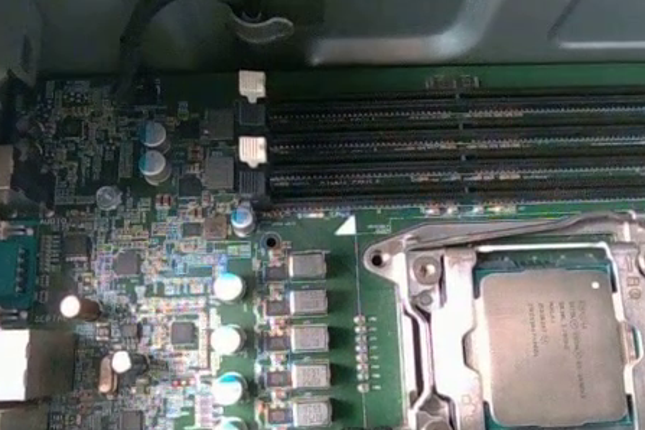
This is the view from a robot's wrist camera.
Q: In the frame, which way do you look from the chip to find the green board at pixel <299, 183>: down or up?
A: up
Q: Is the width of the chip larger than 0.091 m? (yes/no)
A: no
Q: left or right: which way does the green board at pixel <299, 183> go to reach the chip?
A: right
